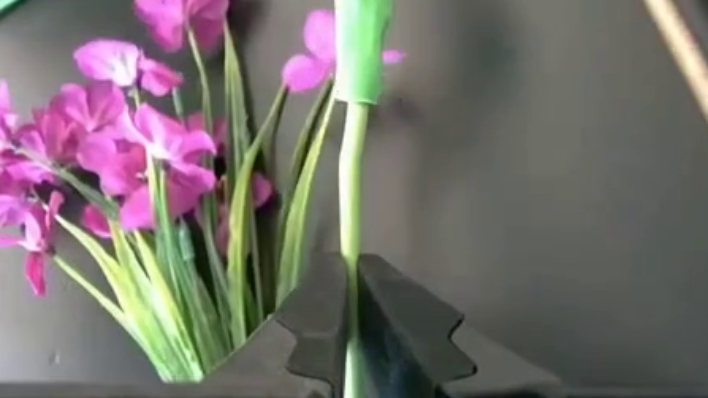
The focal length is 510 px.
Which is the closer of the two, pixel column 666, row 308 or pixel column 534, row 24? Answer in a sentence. Of pixel column 666, row 308 and pixel column 534, row 24, the one in front from the camera's view is pixel column 666, row 308.
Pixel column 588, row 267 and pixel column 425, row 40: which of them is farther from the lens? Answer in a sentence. Of the two, pixel column 588, row 267 and pixel column 425, row 40, the farther is pixel column 425, row 40.
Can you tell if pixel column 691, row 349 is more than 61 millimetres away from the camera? yes
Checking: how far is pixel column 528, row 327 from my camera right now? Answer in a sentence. Looking through the camera, pixel column 528, row 327 is about 162 millimetres away.
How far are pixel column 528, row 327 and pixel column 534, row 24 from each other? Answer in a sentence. The distance of pixel column 528, row 327 from pixel column 534, row 24 is about 105 millimetres.
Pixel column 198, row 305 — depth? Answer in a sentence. The range from the camera to pixel column 198, row 305 is 162 millimetres.
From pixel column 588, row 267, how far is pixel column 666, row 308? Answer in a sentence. The real-world distance between pixel column 588, row 267 and pixel column 666, row 308 is approximately 22 millimetres.
